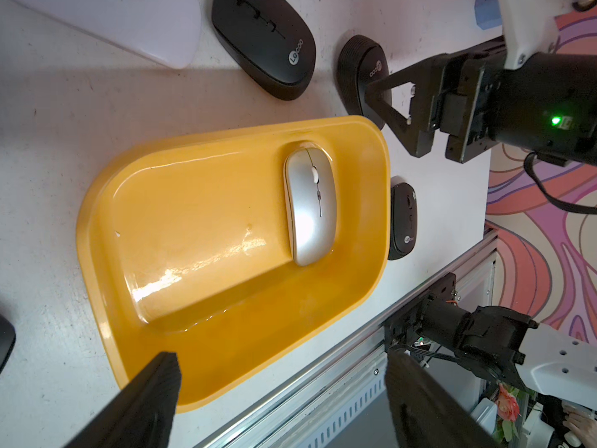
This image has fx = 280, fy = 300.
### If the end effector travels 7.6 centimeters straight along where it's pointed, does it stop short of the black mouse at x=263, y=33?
yes

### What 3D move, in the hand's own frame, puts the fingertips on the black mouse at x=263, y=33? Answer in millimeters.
12 millimeters to the left, 103 millimeters up, 181 millimeters forward

